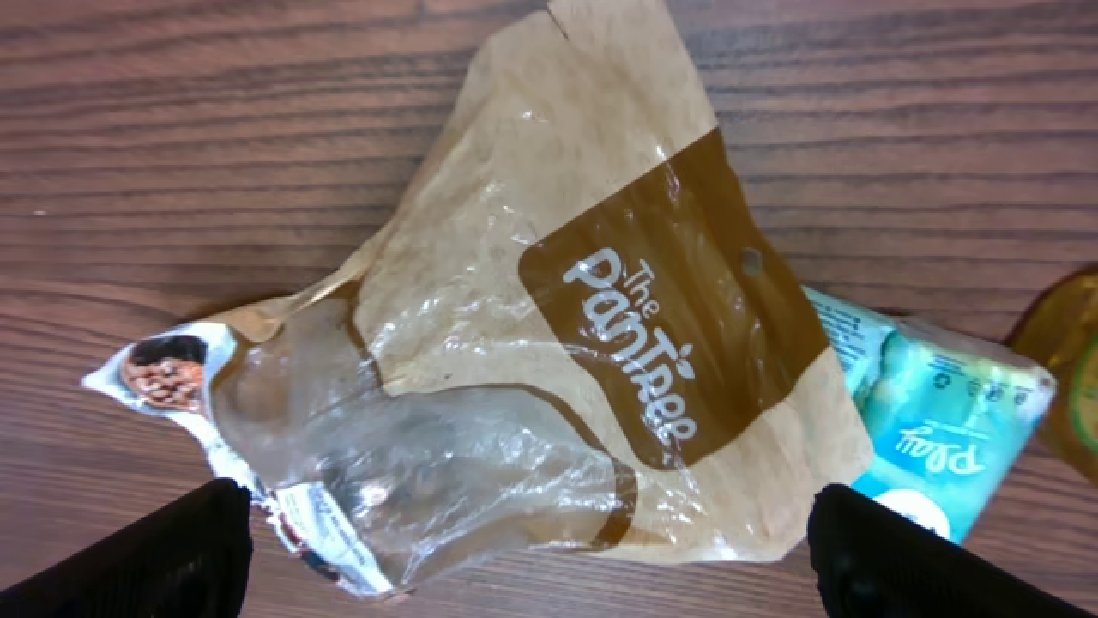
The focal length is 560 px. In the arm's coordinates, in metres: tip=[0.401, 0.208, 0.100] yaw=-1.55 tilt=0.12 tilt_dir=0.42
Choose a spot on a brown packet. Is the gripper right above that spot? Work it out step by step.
Brown packet: at (546, 380)
Going straight down, the gripper lands at: (553, 383)
Gap right in the image ≈ -0.002 m
Gap up in the image ≈ 0.000 m
Image right, in the arm's axes = (cos(yaw), sin(yaw)) = (cos(-1.55), sin(-1.55)) = (0.021, -1.000)
Image up, in the arm's axes = (-sin(yaw), cos(yaw)) = (1.000, 0.021)
Move = gap right · image right + gap up · image up = -0.002 · (0.021, -1.000) + 0.000 · (1.000, 0.021) = (0.000, 0.002) m
Goal = tip + move = (0.401, 0.208) + (0.000, 0.002) = (0.401, 0.210) m
Length of the move = √(0.000² + 0.002²) = 0.002 m
Lined up (within 0.02 m)? 0.002 < 0.02, so yes
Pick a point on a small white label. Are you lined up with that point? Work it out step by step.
Small white label: at (314, 515)
Going straight down, the gripper lands at: (553, 383)
Gap right in the image ≈ -0.081 m
Gap up in the image ≈ -0.064 m
Image right, in the arm's axes = (cos(yaw), sin(yaw)) = (cos(-1.55), sin(-1.55)) = (0.021, -1.000)
Image up, in the arm's axes = (-sin(yaw), cos(yaw)) = (1.000, 0.021)
Move = gap right · image right + gap up · image up = -0.081 · (0.021, -1.000) + (-0.064) · (1.000, 0.021) = (-0.066, 0.080) m
Goal = tip + move = (0.401, 0.208) + (-0.066, 0.080) = (0.335, 0.288) m
Length of the move = √((-0.066)² + 0.080²) = 0.104 m
Lined up (within 0.02 m)? 0.104 ≥ 0.02, so no
